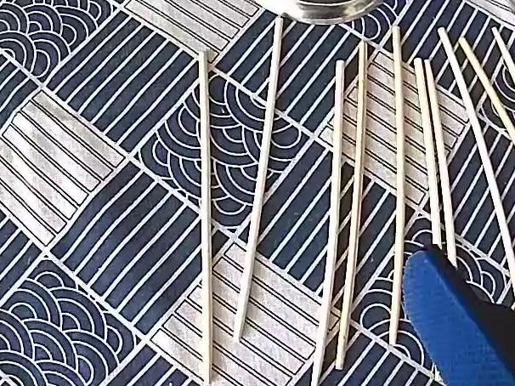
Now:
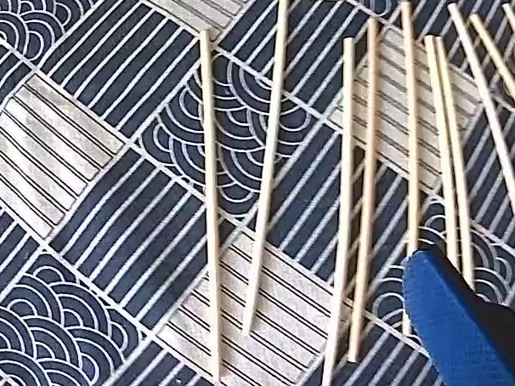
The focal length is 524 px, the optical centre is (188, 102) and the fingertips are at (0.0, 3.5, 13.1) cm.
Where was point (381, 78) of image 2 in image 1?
[370, 99]
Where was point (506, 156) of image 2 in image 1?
[492, 173]
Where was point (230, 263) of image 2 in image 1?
[222, 272]
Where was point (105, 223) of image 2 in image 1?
[104, 231]
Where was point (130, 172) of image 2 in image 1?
[129, 184]
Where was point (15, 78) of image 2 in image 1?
[22, 94]
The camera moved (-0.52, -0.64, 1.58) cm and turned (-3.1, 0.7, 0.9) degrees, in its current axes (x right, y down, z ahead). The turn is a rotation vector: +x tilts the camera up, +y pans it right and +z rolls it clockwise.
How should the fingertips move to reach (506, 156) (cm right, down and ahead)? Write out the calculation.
In image 1: (492, 173)
Lens distortion: too large to triangulate
Depth ≈ 26.0 cm
Right of the camera ≈ 18.2 cm
Down from the camera ≈ 3.1 cm
Offset = (right, down, depth) - fingertips = (18.2, 3.1, 26.0) - (0.0, 3.5, 13.1) = (18.2, -0.4, 12.9) cm
Would closing now pinch that exact spot? no
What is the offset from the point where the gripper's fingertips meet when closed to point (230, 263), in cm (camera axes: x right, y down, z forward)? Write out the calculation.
In image 1: (222, 272)
Lens distortion: small
Without the rotation = (222, 272) rotated by (3.1, -0.7, -0.9) degrees = (217, 241)
Parallax in y = 241 - 263 = -22 px
Pixels from centre = 241 - 102 = 139 px
Depth = (focal length * move down - pixels from centre * move ahead) / parallax = (524 * (-0.64) - 139 * 1.58) / (-22) = (-335.36 - 219.62) / (-22) = -554.98 / (-22) = 25.2 cm
Right of the camera ≈ 2.1 cm
Down from the camera ≈ 8.0 cm
Offset = (right, down, depth) - fingertips = (2.1, 8.0, 25.2) - (0.0, 3.5, 13.1) = (2.1, 4.5, 12.1) cm
Would closing now pinch that exact spot? no
